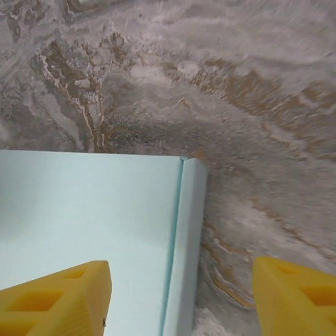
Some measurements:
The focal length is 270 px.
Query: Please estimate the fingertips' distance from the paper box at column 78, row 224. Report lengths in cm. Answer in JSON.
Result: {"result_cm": 8.7}
